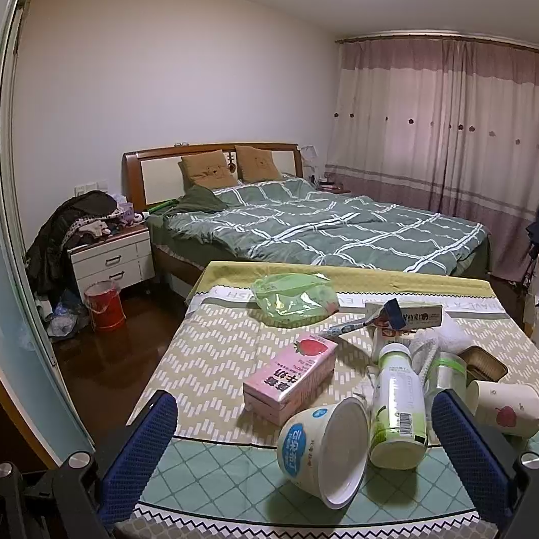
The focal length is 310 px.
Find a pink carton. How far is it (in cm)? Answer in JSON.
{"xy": [275, 392], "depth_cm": 30.2}
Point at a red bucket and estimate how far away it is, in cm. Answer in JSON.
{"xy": [104, 303], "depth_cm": 158.5}
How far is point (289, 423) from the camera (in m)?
0.241
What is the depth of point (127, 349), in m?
1.547
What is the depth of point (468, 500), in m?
0.222
